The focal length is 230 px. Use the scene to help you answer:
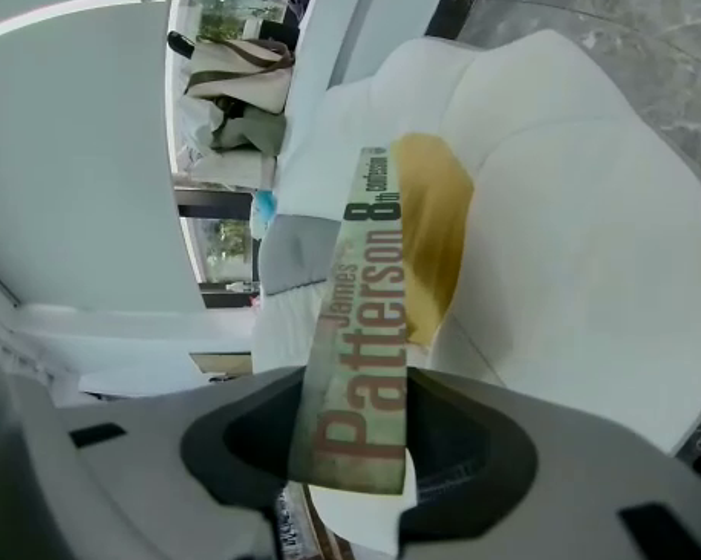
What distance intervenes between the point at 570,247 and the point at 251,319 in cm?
184.9

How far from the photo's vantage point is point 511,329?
0.473ft

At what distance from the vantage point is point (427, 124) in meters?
0.284

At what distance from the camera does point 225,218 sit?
1.036 metres

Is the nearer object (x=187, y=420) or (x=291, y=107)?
(x=187, y=420)

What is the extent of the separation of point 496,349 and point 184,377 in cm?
292.4

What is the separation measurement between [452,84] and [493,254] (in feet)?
0.824

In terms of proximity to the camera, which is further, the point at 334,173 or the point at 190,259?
the point at 190,259

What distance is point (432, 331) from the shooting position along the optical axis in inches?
12.15

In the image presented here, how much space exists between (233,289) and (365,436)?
1646mm

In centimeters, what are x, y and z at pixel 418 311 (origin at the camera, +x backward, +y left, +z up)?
(-32.9, -9.8, -4.7)

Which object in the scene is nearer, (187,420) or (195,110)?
(187,420)

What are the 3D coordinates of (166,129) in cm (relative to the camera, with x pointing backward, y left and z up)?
(-58.7, 64.8, 50.1)

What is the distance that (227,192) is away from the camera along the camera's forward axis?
3.329 ft

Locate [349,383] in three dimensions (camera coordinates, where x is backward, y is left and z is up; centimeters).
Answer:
(-8.9, 0.1, -4.1)

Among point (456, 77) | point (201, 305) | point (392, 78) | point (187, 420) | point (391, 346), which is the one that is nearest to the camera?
point (187, 420)

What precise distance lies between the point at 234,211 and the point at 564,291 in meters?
1.186

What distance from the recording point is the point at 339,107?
0.418 m

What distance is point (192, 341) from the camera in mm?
1525

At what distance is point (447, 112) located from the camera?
24.8cm

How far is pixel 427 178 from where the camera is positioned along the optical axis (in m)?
0.285

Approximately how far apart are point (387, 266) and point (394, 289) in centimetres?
1.3

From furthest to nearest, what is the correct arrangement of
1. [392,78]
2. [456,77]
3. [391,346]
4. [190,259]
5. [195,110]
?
[190,259] > [195,110] > [392,78] > [456,77] > [391,346]
